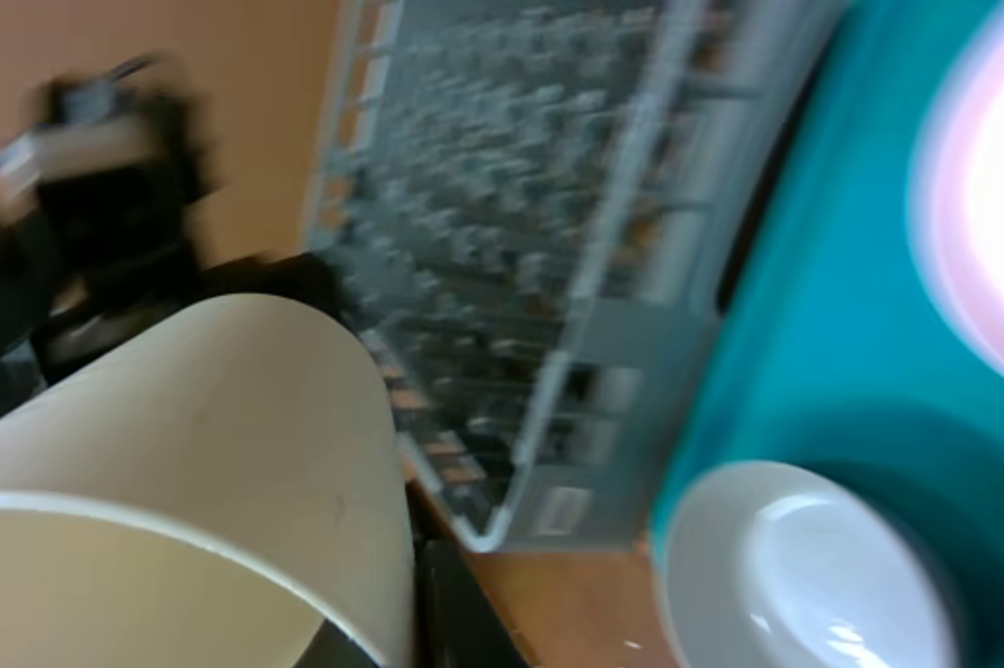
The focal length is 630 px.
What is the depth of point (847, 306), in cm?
28.0
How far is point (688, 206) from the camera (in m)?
0.293
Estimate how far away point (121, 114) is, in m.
0.203
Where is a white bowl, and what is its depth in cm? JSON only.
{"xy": [803, 607], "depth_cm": 28.6}
